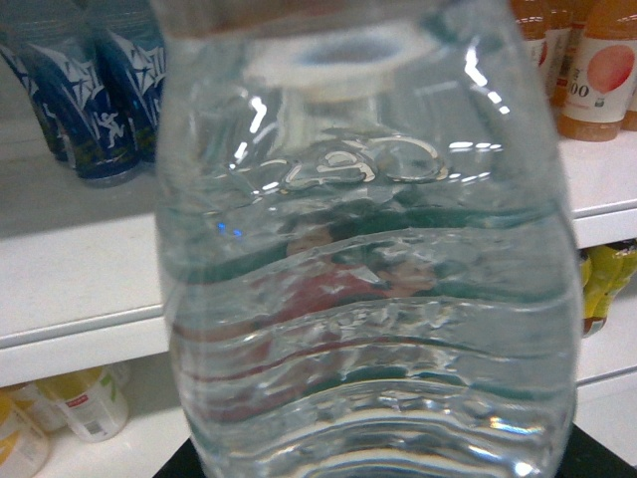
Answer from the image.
Query: Measured from the camera, is the spot at pixel x=584, y=113 farther than the spot at pixel x=151, y=415? Return a boolean.
Result: false
Query: Find the distance between the spot at pixel x=593, y=448 and the camera. A rough figure will do.
Result: roughly 6 cm
Query: Check if the spot at pixel x=616, y=366 is closer to camera than the spot at pixel x=50, y=255. Return a boolean.
Result: false
Query: Quick one: depth of the spot at pixel x=128, y=105? A rough figure will do.
Result: roughly 41 cm
Query: Estimate the distance from the camera to the spot at pixel x=80, y=193. A rough figure will do.
Result: roughly 44 cm
Query: how far apart the spot at pixel x=128, y=105 and the spot at pixel x=80, y=193
A rough figure will do.
Result: roughly 12 cm
